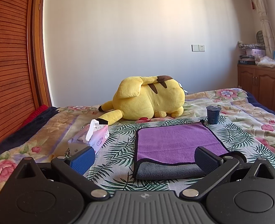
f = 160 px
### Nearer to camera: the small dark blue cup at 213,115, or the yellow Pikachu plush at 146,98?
small dark blue cup

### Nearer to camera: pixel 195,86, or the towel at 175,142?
towel at 175,142

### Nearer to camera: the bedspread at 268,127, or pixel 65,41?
bedspread at 268,127

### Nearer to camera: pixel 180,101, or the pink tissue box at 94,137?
pink tissue box at 94,137

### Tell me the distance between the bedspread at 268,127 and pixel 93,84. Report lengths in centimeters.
177.5

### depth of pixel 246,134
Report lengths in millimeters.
480

